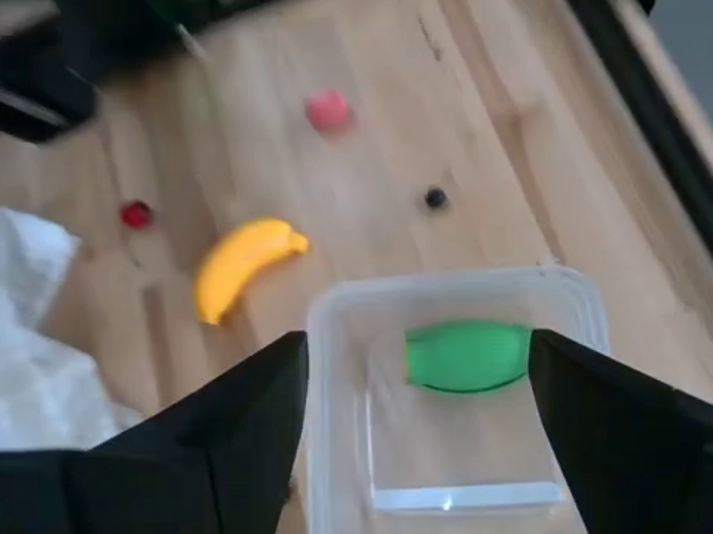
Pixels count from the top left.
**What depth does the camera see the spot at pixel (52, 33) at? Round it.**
Maybe 18 inches.

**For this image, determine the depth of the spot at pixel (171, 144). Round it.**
Around 17 inches.

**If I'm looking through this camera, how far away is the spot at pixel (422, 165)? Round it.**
It's roughly 15 inches from the lens.

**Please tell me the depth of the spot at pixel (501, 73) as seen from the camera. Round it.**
The camera is 15 inches from the spot at pixel (501, 73).

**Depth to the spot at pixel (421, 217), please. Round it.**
It's 14 inches away.

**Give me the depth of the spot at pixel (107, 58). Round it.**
Roughly 17 inches from the viewpoint.

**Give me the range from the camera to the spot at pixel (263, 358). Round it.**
Estimated at 4 inches.

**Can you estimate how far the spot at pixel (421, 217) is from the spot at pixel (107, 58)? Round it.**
That's roughly 13 inches.

